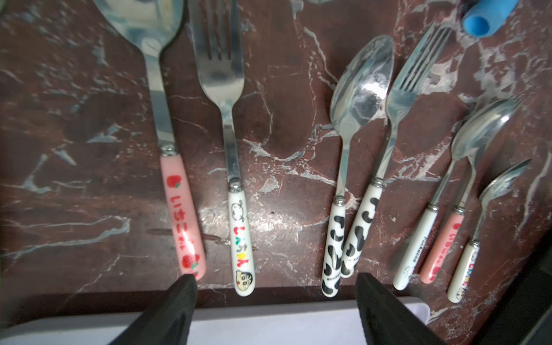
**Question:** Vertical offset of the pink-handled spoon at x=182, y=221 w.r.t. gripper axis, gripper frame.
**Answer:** up 0.014m

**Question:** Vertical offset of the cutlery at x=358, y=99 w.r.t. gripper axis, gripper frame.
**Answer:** up 0.072m

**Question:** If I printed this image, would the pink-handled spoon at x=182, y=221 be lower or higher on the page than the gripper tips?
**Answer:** higher

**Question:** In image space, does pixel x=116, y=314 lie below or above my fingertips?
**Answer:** below

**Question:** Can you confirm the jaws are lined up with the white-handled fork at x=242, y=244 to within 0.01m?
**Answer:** no

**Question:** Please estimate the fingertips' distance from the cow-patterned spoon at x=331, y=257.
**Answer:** 0.075m

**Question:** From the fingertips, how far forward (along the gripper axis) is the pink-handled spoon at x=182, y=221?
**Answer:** 0.025m

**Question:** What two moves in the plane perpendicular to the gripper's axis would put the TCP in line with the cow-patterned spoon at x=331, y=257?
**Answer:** right 0.045m / down 0.038m

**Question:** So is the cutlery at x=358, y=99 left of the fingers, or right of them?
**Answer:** right

